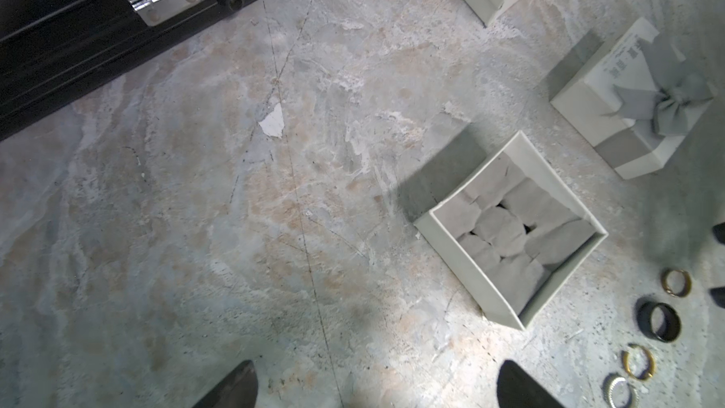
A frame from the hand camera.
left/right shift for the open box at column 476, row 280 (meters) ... right: 0.053
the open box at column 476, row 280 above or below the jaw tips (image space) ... above
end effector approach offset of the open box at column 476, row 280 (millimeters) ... 51
